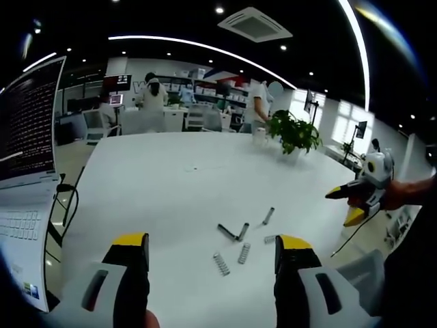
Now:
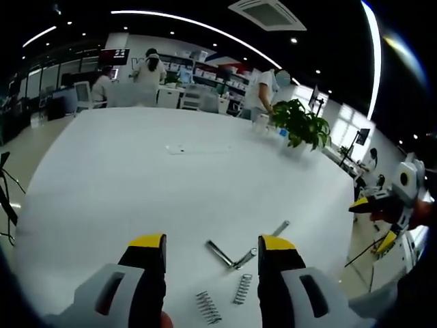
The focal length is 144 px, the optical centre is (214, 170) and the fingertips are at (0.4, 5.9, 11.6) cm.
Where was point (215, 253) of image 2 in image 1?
[224, 232]
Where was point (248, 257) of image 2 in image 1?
[244, 230]
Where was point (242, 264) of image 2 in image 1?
[242, 237]
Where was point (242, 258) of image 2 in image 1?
[241, 232]
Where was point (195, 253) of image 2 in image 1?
[210, 232]
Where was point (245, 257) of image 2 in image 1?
[243, 231]
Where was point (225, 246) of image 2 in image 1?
[231, 226]
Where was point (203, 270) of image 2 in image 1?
[216, 242]
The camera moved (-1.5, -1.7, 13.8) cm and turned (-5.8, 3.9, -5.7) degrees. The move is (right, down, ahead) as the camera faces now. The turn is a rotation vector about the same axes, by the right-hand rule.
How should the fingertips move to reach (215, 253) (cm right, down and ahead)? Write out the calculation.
Match in image 1: (224, 232)
Lens distortion: too large to triangulate
Depth by eye ≈ 20.9 cm
Right of the camera ≈ 0.2 cm
Down from the camera ≈ 13.6 cm
From the fingertips = (right, down, depth) - fingertips = (0.2, 13.6, 20.9) - (0.4, 5.9, 11.6) = (-0.2, 7.7, 9.3) cm
Would closing now pinch that exact spot? no
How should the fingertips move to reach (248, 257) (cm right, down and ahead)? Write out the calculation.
Match in image 1: (244, 230)
Lens distortion: too large to triangulate
Depth by eye ≈ 16.9 cm
Right of the camera ≈ 4.7 cm
Down from the camera ≈ 11.9 cm
From the fingertips = (right, down, depth) - fingertips = (4.7, 11.9, 16.9) - (0.4, 5.9, 11.6) = (4.3, 6.0, 5.3) cm
Would closing now pinch that exact spot? no
